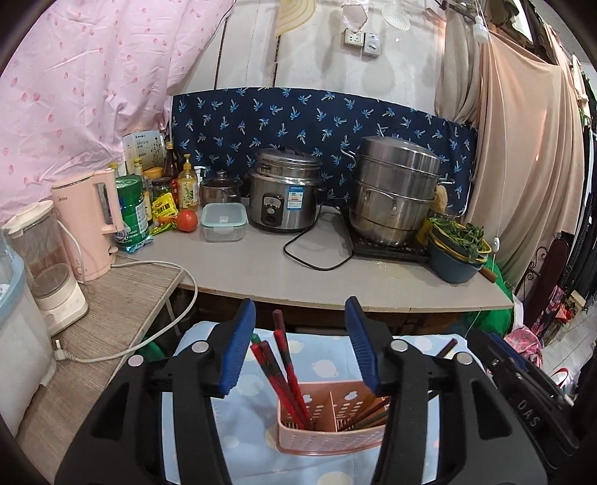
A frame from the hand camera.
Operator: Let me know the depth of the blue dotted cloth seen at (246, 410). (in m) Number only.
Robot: 0.292
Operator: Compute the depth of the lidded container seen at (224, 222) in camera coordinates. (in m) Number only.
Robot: 0.667
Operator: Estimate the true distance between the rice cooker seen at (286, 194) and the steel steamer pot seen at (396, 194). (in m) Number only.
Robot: 0.332
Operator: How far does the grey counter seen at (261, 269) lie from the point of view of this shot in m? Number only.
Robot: 0.595
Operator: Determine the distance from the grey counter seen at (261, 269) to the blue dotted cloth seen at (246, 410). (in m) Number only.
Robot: 0.365
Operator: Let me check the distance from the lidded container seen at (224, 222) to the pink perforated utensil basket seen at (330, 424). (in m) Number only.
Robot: 0.596
